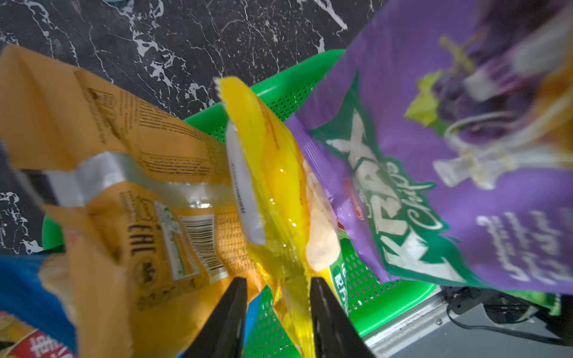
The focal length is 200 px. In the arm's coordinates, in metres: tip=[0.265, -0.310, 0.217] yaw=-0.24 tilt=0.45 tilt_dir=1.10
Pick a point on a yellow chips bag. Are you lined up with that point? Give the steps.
Yellow chips bag: at (96, 136)
Spot straight below the gripper: (265, 206)
Gap right in the image: about -0.085 m
Gap up in the image: about 0.067 m
Image right, in the arm's axes = (cos(yaw), sin(yaw)) = (cos(-0.24), sin(-0.24)) = (0.971, -0.238)
Image up, in the arm's axes = (-sin(yaw), cos(yaw)) = (0.238, 0.971)
Move = gap right * image right + gap up * image up = -0.085 * (0.971, -0.238) + 0.067 * (0.238, 0.971) = (-0.067, 0.085) m
New position = tip + move = (0.265, -0.310) + (-0.067, 0.085) = (0.198, -0.225) m
Distance to move = sqrt((-0.067)^2 + 0.085^2) = 0.108 m
Lined up (within 0.02 m)? 0.108 >= 0.02, so no
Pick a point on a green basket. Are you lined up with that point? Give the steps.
Green basket: at (379, 301)
Spot straight below the gripper: (265, 206)
Gap right in the image: about 0.122 m
Gap up in the image: about -0.085 m
Image right, in the arm's axes = (cos(yaw), sin(yaw)) = (cos(-0.24), sin(-0.24)) = (0.971, -0.238)
Image up, in the arm's axes = (-sin(yaw), cos(yaw)) = (0.238, 0.971)
Move = gap right * image right + gap up * image up = 0.122 * (0.971, -0.238) + (-0.085) * (0.238, 0.971) = (0.098, -0.112) m
New position = tip + move = (0.265, -0.310) + (0.098, -0.112) = (0.363, -0.422) m
Distance to move = sqrt(0.098^2 + (-0.112)^2) = 0.149 m
Lined up (within 0.02 m)? 0.149 >= 0.02, so no
